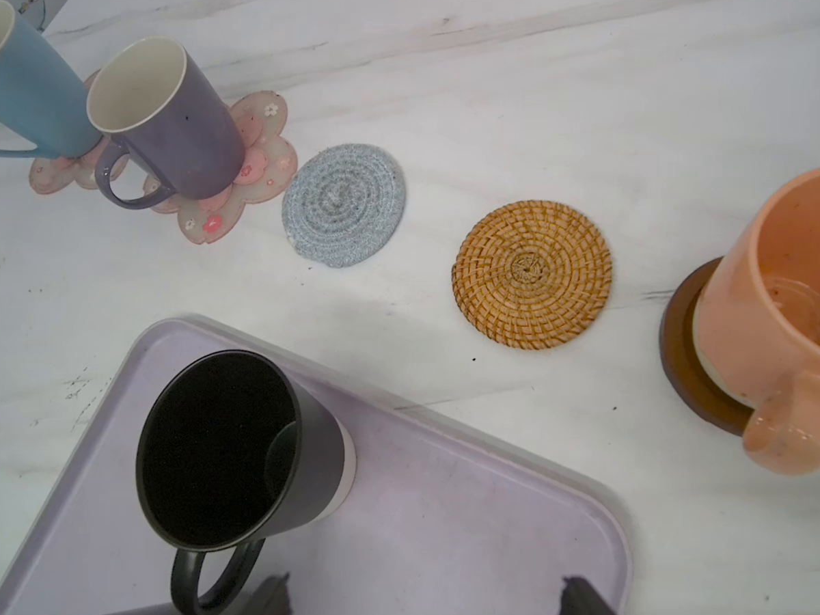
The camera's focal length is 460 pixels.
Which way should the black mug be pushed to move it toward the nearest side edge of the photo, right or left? left
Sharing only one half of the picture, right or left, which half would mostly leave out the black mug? right
